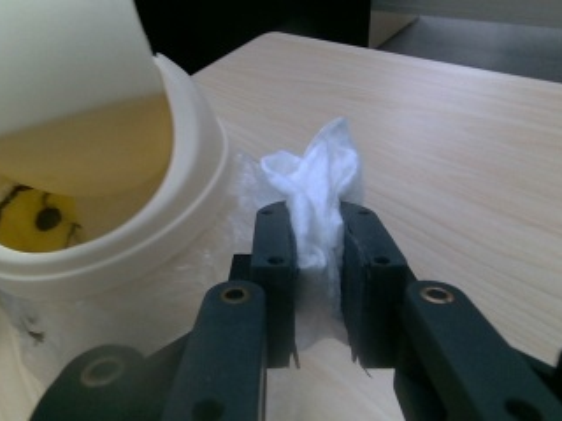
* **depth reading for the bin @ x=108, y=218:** 9.4 inches
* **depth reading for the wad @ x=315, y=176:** 4.7 inches
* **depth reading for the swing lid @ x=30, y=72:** 5.5 inches
